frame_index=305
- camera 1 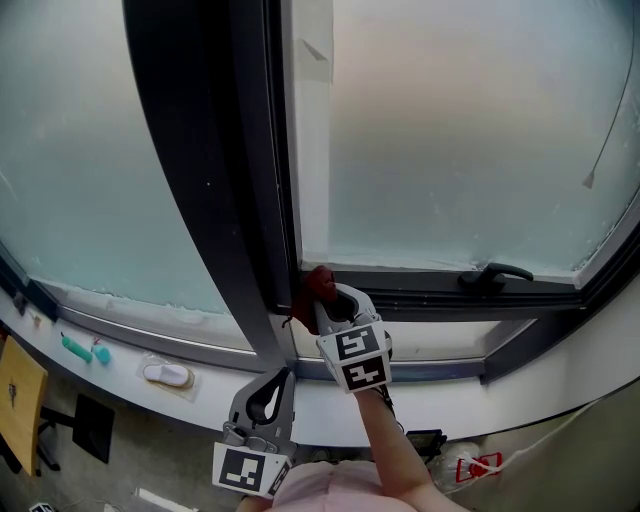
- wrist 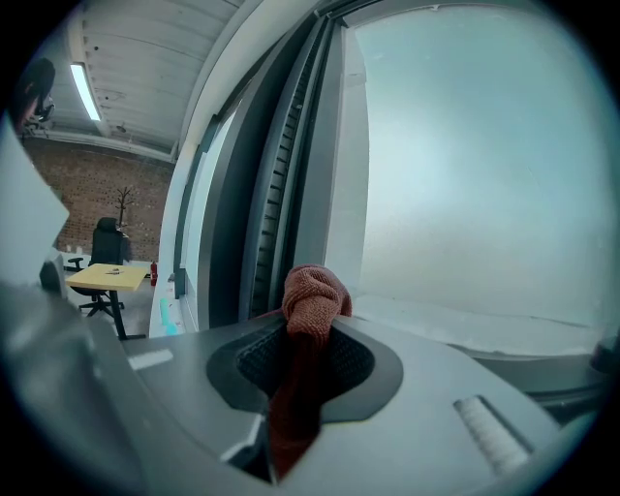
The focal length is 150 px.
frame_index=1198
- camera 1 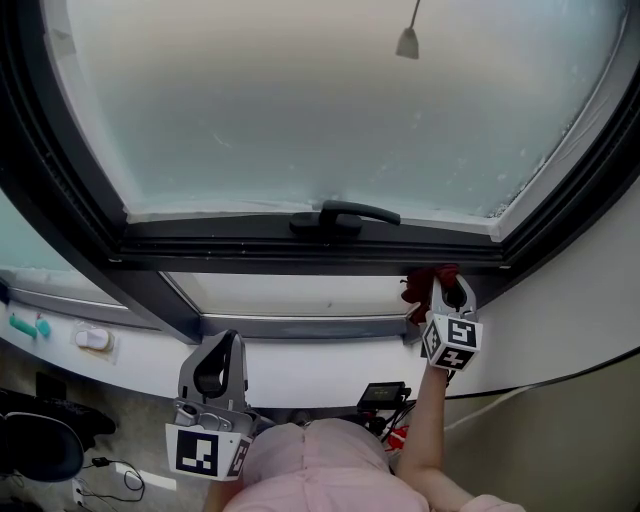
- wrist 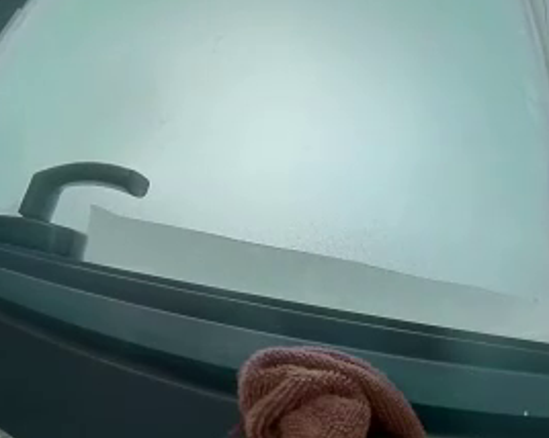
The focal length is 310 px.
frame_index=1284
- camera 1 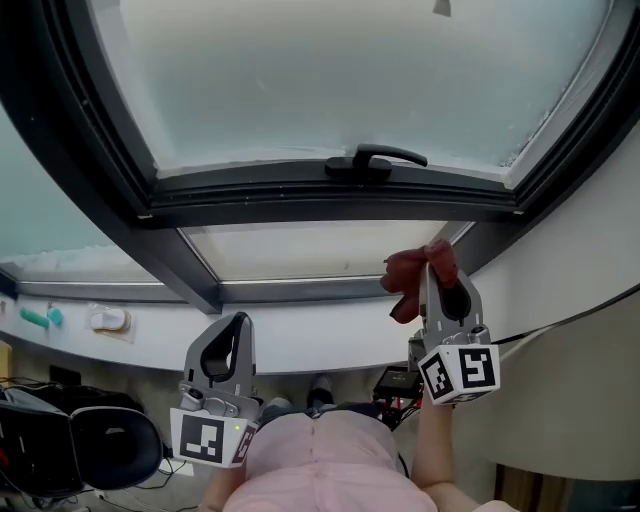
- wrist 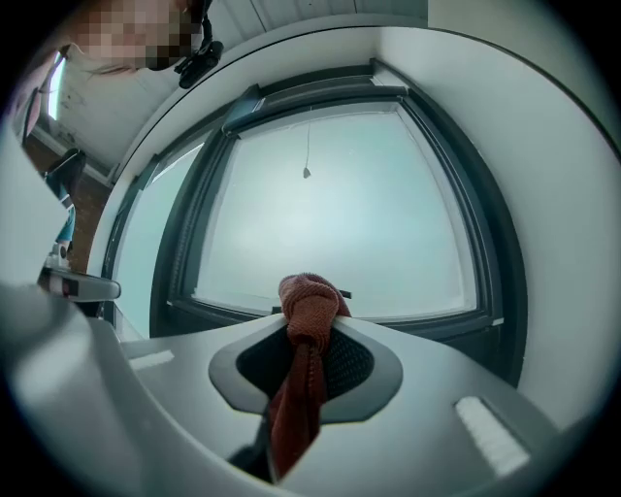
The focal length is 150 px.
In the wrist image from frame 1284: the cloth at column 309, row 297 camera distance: 8.9 centimetres
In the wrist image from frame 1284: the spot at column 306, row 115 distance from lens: 48.2 centimetres
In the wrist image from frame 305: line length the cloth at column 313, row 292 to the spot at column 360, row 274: 7.8 centimetres
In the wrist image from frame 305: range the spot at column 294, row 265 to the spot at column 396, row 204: 11.8 centimetres
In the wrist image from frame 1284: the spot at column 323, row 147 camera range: 45.4 centimetres
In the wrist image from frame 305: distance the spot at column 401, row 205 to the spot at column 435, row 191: 3.5 centimetres
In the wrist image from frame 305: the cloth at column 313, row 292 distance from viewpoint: 8.8 centimetres
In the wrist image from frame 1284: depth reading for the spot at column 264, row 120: 49.5 centimetres
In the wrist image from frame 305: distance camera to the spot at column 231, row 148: 12.8 centimetres
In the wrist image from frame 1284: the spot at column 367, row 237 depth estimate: 33.2 centimetres
